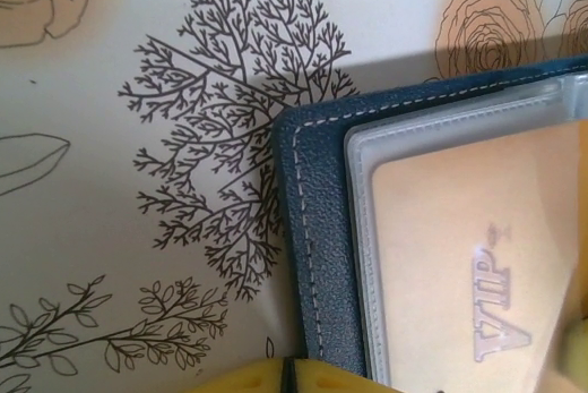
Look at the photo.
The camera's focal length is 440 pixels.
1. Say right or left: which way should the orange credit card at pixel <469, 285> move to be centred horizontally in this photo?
Left
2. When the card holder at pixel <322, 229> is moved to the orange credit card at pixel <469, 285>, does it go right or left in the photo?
Right
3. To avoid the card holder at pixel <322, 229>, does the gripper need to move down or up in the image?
Down
